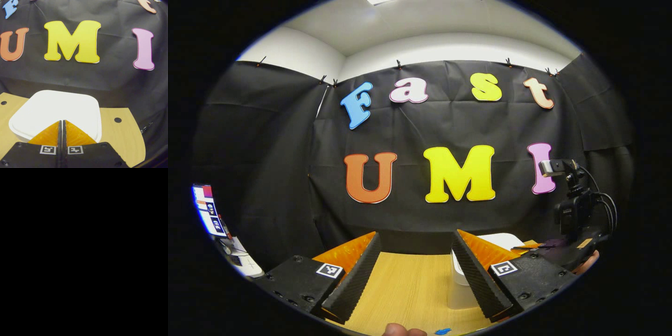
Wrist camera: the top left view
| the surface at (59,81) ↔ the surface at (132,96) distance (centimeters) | 51.5 |
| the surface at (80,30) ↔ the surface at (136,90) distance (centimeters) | 54.7 |
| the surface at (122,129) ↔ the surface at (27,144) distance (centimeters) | 53.0 |
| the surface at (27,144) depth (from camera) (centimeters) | 5.9 |
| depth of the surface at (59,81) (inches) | 22.7 |
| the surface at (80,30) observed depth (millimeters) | 453 |
